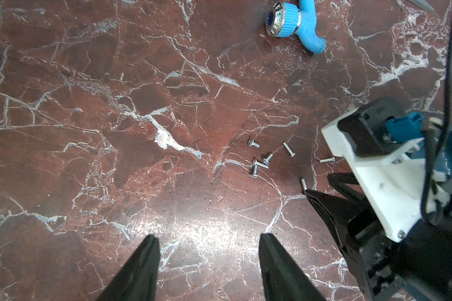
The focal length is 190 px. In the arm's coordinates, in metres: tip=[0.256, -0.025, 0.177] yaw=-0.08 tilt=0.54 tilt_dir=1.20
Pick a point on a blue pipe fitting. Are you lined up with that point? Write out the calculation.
Blue pipe fitting: at (289, 20)
Going straight down, the gripper lands at: (188, 179)
Error right in the picture ≈ 0.123 m
Error up in the picture ≈ 0.189 m
Picture right, in the arm's axes = (cos(yaw), sin(yaw)) = (cos(-0.08), sin(-0.08)) = (0.997, -0.080)
Picture up, in the arm's axes = (-sin(yaw), cos(yaw)) = (0.080, 0.997)
Move = error right × picture right + error up × picture up = 0.123 × (0.997, -0.080) + 0.189 × (0.080, 0.997) = (0.138, 0.179) m
Goal = tip + move = (0.256, -0.025) + (0.138, 0.179) = (0.394, 0.154) m
Length of the move = √(0.138² + 0.179²) = 0.226 m
Lined up (within 0.02 m)? 0.226 ≥ 0.02, so no
